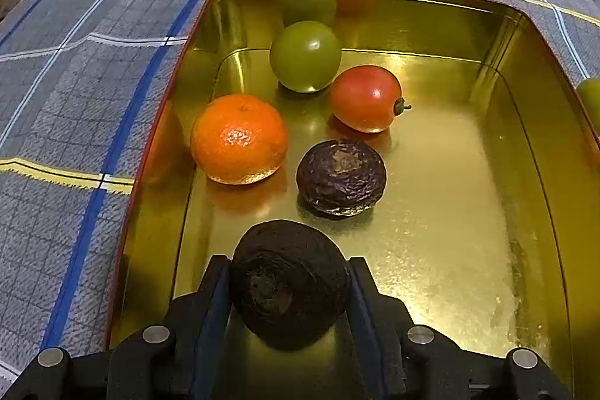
> Give me the depth of the orange mandarin at (x=240, y=138). (in mm) Roughly is fine. Leave out the unit.
137
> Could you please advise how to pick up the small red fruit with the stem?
Grip gently to avoid bruising
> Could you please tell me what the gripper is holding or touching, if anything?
A dark, round, wrinkled fruit
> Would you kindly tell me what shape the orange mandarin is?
It is round and slightly flattened.
> What's the as-the-crow-flies distance from the orange mandarin at (x=240, y=138) to the dark wrinkled fruit at (x=288, y=286)? (in mm) Roughly is fine. Leave out the unit.
61
> Which one is farther, camera-wise: the gold tin at (x=572, y=151) or the dark wrinkled fruit at (x=288, y=286)?
gold tin
> Does the orange mandarin at (x=240, y=138) measure less than 94mm from side to side? Return a boolean.
True
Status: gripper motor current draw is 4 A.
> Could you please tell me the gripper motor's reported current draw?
4 A
